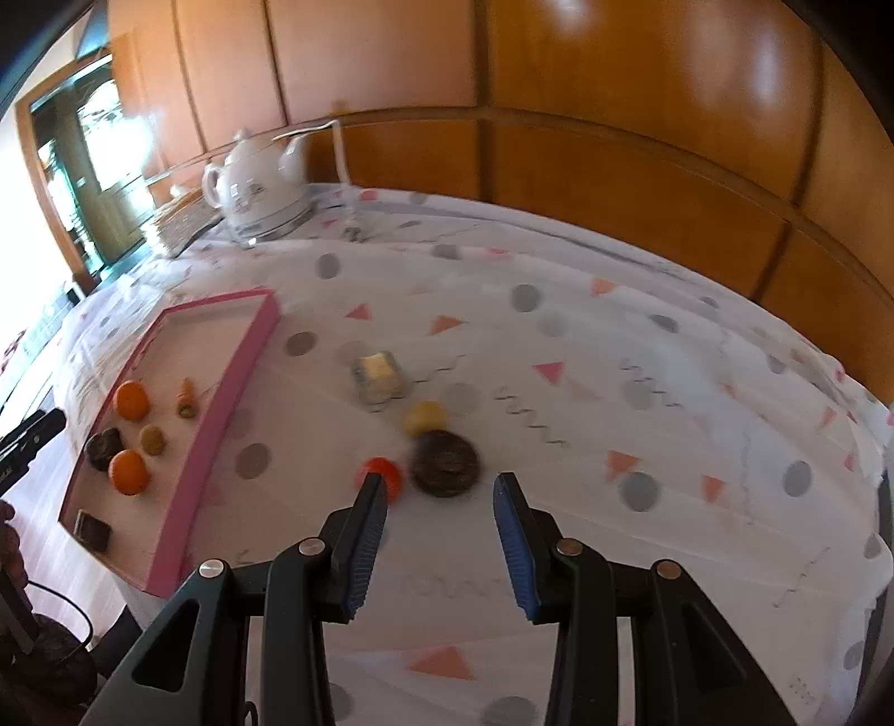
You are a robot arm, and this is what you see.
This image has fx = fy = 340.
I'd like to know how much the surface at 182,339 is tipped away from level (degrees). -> approx. 2°
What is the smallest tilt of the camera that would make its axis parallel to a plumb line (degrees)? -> approx. 42°
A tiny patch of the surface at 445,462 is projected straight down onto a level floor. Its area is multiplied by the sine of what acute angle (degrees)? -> approx. 83°
